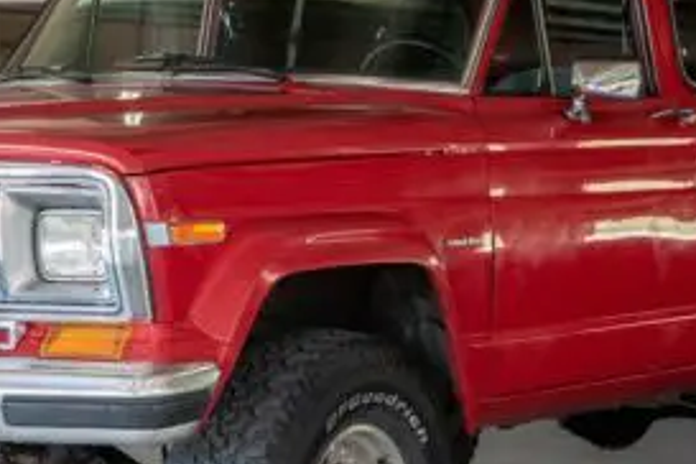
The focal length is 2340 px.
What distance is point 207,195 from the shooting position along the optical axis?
5.42 meters

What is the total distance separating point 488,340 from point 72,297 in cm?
140

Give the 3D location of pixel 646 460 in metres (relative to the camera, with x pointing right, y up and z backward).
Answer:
(1.30, -0.99, -10.22)

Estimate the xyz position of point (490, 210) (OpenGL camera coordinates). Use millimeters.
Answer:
(383, 58, -6311)

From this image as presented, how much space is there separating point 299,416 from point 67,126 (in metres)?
0.89

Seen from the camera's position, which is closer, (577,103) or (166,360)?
(166,360)

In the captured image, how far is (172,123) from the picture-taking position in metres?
5.67

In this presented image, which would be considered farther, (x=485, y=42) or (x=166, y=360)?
(x=485, y=42)

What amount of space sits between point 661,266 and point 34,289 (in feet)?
7.60

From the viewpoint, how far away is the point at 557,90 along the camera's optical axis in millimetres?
6689

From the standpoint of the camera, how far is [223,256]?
5427 millimetres

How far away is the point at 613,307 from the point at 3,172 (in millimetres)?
2147

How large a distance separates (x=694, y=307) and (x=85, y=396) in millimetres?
2572

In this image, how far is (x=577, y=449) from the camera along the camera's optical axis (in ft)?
34.5

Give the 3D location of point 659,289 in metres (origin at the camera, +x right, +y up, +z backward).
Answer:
(0.93, -0.17, -7.01)

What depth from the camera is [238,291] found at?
5.43 metres

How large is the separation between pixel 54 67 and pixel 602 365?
185 centimetres

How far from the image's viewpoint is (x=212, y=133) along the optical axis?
5574mm

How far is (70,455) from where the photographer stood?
5.88 m

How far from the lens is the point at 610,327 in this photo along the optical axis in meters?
6.82
